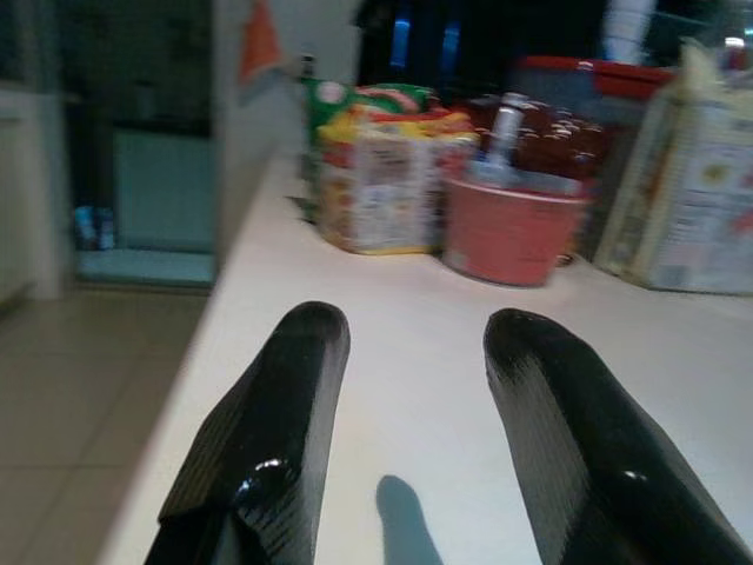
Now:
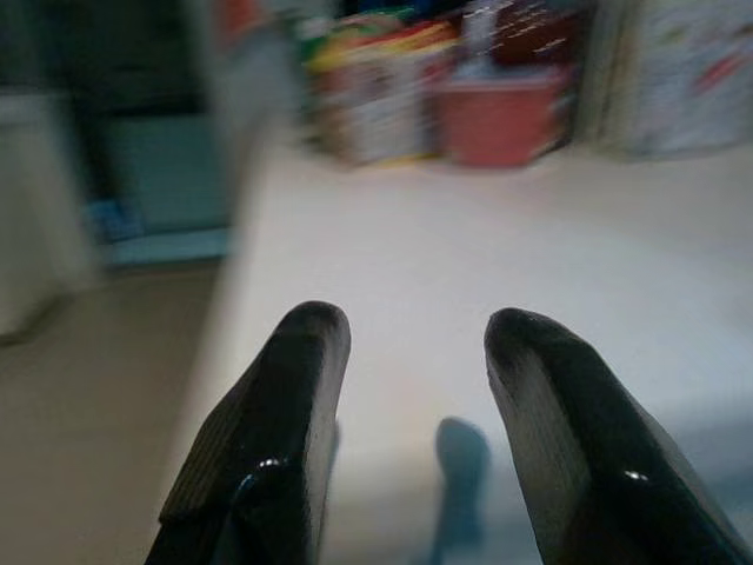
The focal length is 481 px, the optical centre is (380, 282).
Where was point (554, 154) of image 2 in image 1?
[569, 274]
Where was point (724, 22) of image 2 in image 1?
out of view
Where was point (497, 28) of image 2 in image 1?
[521, 130]
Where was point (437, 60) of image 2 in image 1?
[454, 152]
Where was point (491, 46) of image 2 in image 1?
[513, 147]
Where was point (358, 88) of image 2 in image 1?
[365, 168]
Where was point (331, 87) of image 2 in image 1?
[336, 160]
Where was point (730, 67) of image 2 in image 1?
out of view
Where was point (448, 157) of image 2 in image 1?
[455, 257]
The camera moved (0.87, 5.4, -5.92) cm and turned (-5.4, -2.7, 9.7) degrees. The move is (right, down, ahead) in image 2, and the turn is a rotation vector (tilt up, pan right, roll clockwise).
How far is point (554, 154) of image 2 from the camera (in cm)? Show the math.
Same point in image 1: (569, 274)
Lens distortion: small
Corrected for the turn = (569, 274) rotated by (5.4, 2.7, -9.7) degrees = (589, 193)
Shift in y = 193 − 154 = 39 px
Pixels from centre = 193 − 282 = -89 px
Depth = (focal length × move down − pixels from centre × move ahead) ÷ shift = (481 × 5.4 − (-89) × (-5.92)) ÷ 39 = (2597.4 − 526.88) ÷ 39 = 2070.52 ÷ 39 = 53.1 cm
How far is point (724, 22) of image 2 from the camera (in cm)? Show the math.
Same point in image 1: out of view, so can't triangulate
Depth by eye ≈ 46.3 cm
